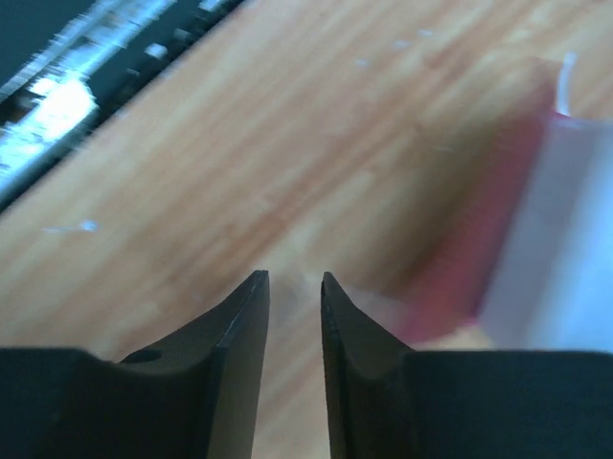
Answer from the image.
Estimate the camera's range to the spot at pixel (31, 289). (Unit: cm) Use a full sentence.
The camera is separated from the spot at pixel (31, 289) by 13.7 centimeters.
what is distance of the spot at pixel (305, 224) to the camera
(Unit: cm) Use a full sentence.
Seen from the camera, the spot at pixel (305, 224) lies at a depth of 16.1 centimeters.
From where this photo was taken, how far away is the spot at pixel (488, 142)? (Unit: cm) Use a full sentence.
The range from the camera to the spot at pixel (488, 142) is 17.7 centimeters.
